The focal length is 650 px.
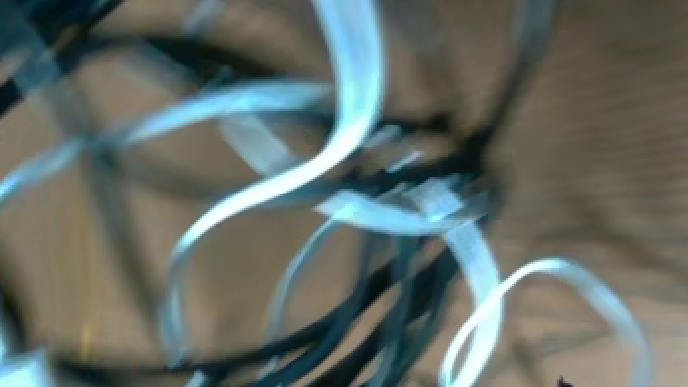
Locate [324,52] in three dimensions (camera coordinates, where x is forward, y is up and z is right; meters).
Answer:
(0.368, 0.079, -0.010)

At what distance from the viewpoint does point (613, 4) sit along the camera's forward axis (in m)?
0.207

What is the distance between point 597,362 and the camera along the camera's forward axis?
213mm

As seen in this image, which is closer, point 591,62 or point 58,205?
point 591,62

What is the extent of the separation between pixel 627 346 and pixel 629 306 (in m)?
0.014

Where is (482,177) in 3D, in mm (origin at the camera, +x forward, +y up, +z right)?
(261, 6, 58)

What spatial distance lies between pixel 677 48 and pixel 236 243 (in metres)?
0.354

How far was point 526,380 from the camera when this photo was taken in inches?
9.53

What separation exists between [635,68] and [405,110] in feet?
0.405

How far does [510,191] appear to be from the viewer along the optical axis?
9.77 inches

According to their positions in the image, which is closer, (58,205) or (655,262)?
(655,262)

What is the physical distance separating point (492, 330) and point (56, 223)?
77.3cm

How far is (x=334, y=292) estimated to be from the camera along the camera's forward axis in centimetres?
36.6

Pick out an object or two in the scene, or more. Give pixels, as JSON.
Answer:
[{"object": "white cable", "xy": [347, 18]}]

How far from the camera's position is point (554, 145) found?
0.229 m

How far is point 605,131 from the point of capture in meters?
0.210

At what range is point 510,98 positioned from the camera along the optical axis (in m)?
0.247

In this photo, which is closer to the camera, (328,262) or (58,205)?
(328,262)
